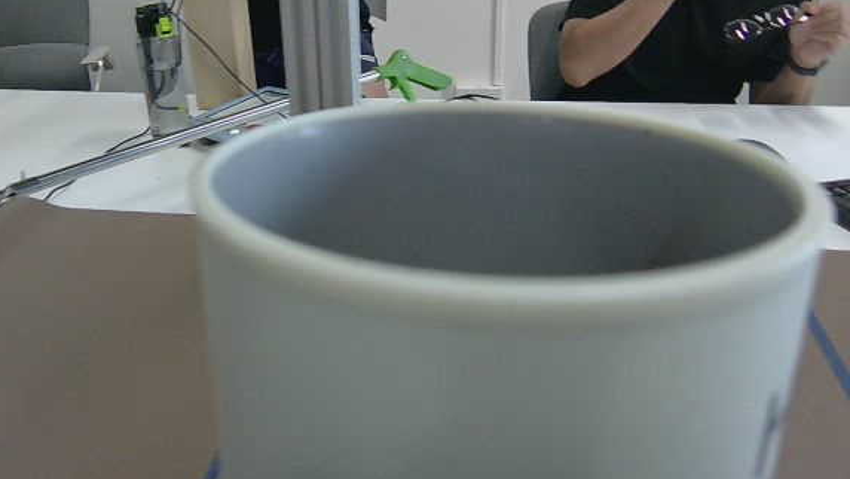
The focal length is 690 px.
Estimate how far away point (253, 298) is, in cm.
9.2
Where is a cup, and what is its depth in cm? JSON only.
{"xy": [498, 310], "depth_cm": 7.9}
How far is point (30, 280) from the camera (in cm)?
62.3
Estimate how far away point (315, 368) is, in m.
0.084
